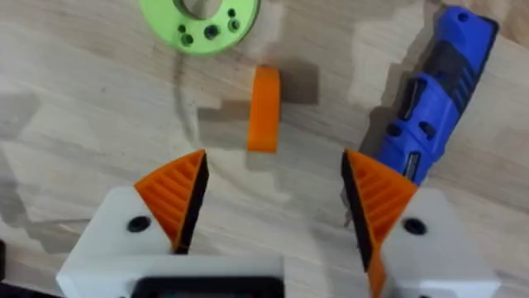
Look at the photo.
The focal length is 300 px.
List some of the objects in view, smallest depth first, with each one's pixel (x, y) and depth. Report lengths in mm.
- orange plastic block: [263, 132], 197 mm
- green plastic ring: [169, 19], 227 mm
- blue electric screwdriver: [436, 99], 236 mm

